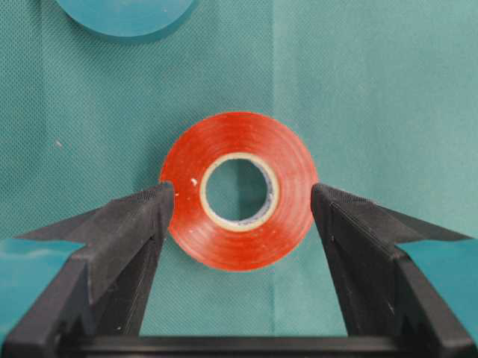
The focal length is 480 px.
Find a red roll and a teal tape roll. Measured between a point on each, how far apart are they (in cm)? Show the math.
Red roll: at (252, 242), depth ≈ 22.2 cm
Teal tape roll: at (131, 22), depth ≈ 21.6 cm
Gap across the image ≈ 11.6 cm
Depth gap = 22.2 − 21.6 = 0.6 cm
Straight-line distance = √(gap across the image² + depth gap²) = √(11.6² + 0.6²) = 11.6 cm
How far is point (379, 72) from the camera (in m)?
0.244
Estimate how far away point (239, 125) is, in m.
0.220
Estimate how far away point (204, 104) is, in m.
0.236
